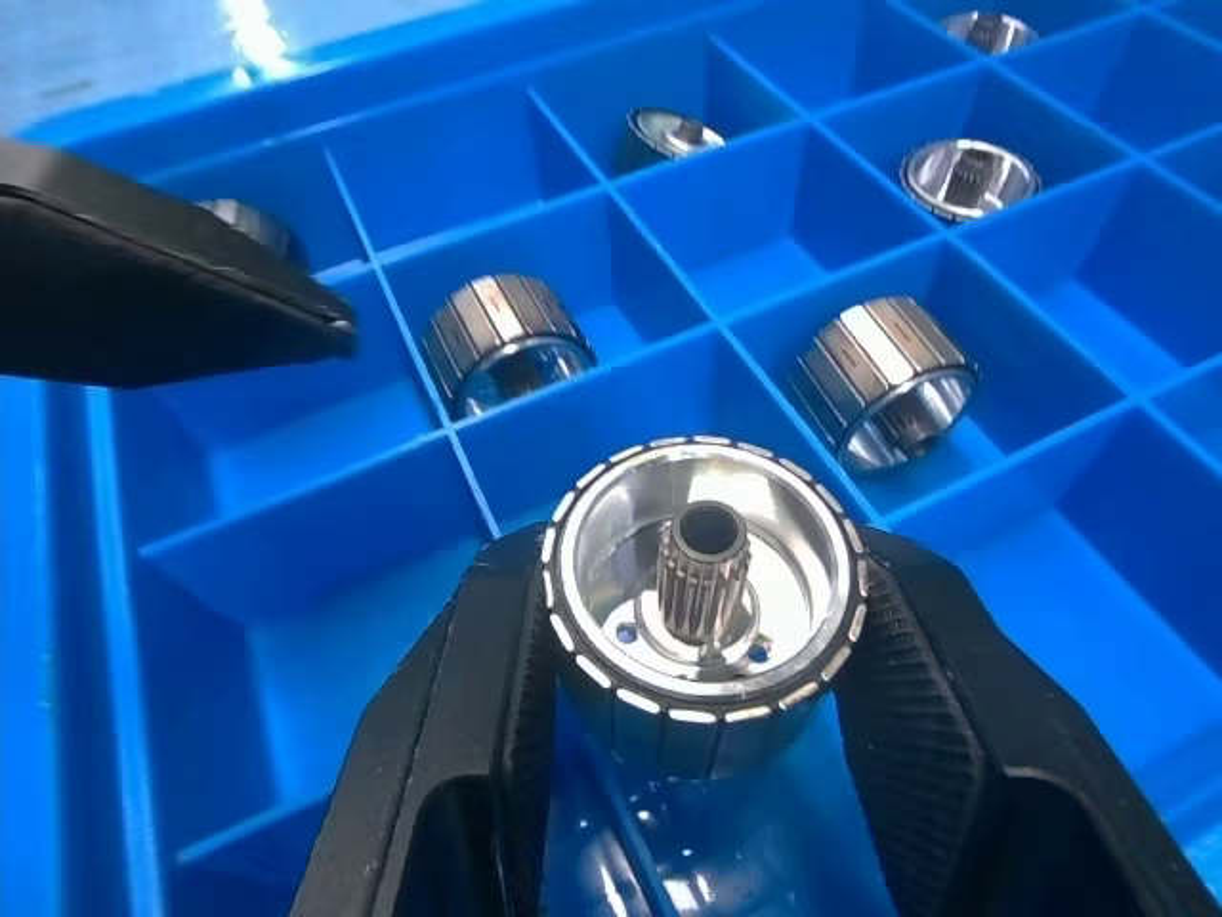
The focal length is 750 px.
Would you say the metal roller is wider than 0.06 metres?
Nope.
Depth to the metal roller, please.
0.079 metres.
